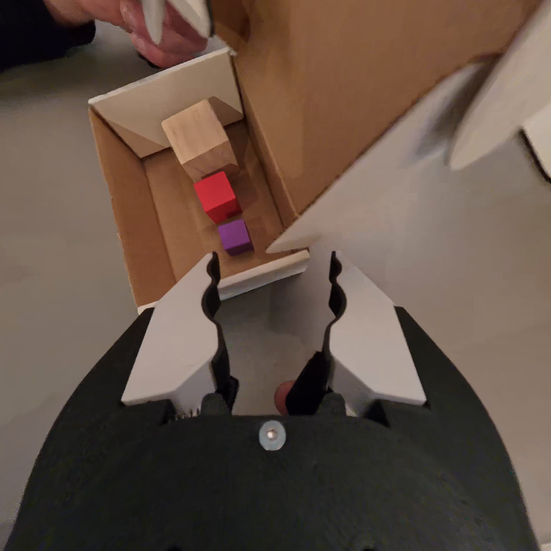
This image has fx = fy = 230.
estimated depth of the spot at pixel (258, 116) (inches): 6.1
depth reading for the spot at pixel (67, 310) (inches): 7.7
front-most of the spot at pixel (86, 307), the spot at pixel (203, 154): spot at pixel (203, 154)
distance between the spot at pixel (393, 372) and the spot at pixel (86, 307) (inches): 9.1
